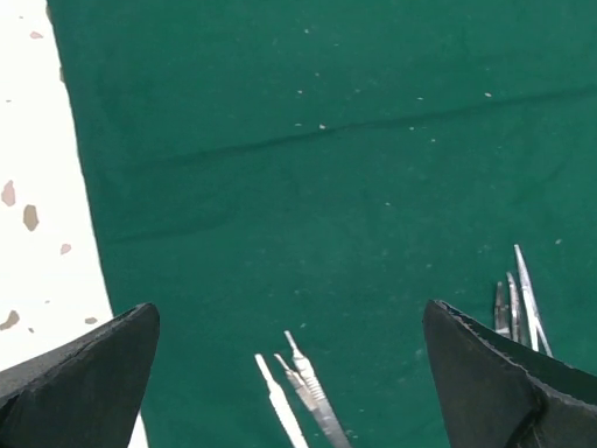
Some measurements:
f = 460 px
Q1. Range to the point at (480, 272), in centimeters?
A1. Approx. 35.2 cm.

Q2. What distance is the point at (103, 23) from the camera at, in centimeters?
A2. Approx. 33.5 cm.

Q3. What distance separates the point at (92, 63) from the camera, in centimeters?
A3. Approx. 33.7 cm.

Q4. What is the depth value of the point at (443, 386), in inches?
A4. Approx. 5.0 in.

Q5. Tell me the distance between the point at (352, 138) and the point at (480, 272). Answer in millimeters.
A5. Approx. 146 mm.

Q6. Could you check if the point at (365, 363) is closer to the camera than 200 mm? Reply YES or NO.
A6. NO.

